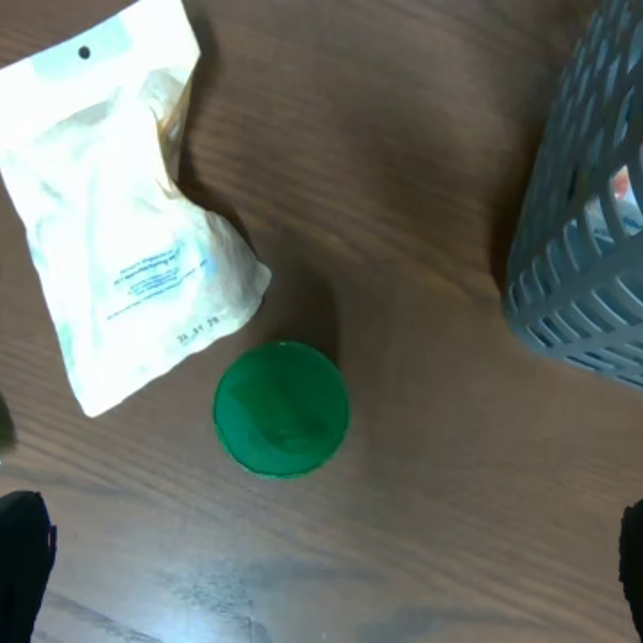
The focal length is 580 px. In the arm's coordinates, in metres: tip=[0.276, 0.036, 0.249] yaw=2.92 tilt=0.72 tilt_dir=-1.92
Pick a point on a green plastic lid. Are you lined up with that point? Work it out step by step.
Green plastic lid: at (281, 395)
Spot straight below the gripper: (285, 487)
Offset right in the image ~ -0.006 m
Offset up in the image ~ 0.045 m
Image right, in the arm's axes = (cos(yaw), sin(yaw)) = (cos(2.92), sin(2.92)) = (-0.976, 0.220)
Image up, in the arm's axes = (-sin(yaw), cos(yaw)) = (-0.220, -0.976)
Move = offset right * image right + offset up * image up = -0.006 * (-0.976, 0.220) + 0.045 * (-0.220, -0.976) = (-0.004, -0.045) m
Target = tip + move = (0.276, 0.036) + (-0.004, -0.045) = (0.272, -0.009) m
Length of the move = sqrt((-0.004)**2 + (-0.045)**2) = 0.045 m
Lined up (within 0.02 m)? 0.045 >= 0.02, so no
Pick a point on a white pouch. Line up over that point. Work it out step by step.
White pouch: at (152, 275)
Spot straight below the gripper: (285, 487)
Offset right in the image ~ -0.080 m
Offset up in the image ~ 0.115 m
Image right, in the arm's axes = (cos(yaw), sin(yaw)) = (cos(2.92), sin(2.92)) = (-0.976, 0.220)
Image up, in the arm's axes = (-sin(yaw), cos(yaw)) = (-0.220, -0.976)
Move = offset right * image right + offset up * image up = -0.080 * (-0.976, 0.220) + 0.115 * (-0.220, -0.976) = (0.053, -0.130) m
Target = tip + move = (0.276, 0.036) + (0.053, -0.130) = (0.329, -0.094) m
Length of the move = sqrt(0.053**2 + (-0.130)**2) = 0.140 m
Lined up before moving (within 0.02 m)? 0.140 >= 0.02, so no
